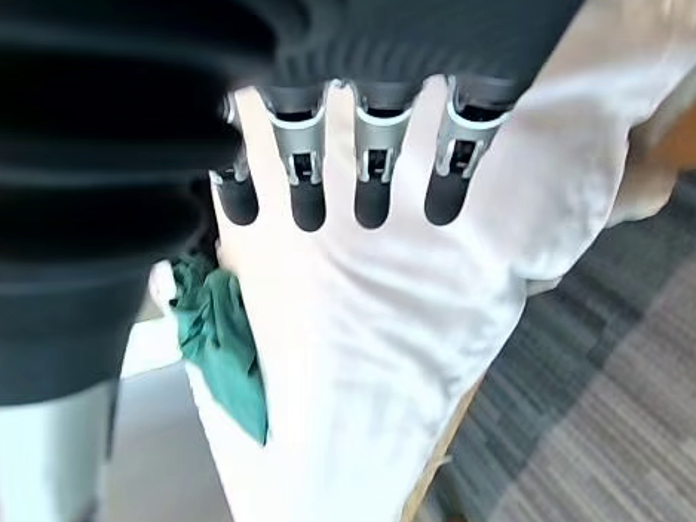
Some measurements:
(1) In this picture, how far from the camera is the surface at [486, 295]?
Solution: 437mm.
(2) i need the depth for the surface at [686, 291]
Solution: 724mm.
(3) Say the depth of the surface at [389, 332].
Solution: 444mm.
(4) What distance separates the surface at [524, 429] from the camera?
Solution: 1051mm.
(5) How far is the surface at [486, 295] from the surface at [686, 291]?
Solution: 464mm.
(6) How far from the camera would you say the surface at [629, 230] is?
Solution: 779mm.
(7) Camera distance of the surface at [579, 108]?
Solution: 361mm.
(8) If you measured straight from the surface at [629, 230] to the surface at [621, 255] with a ruler, what would you get?
Solution: 44mm.
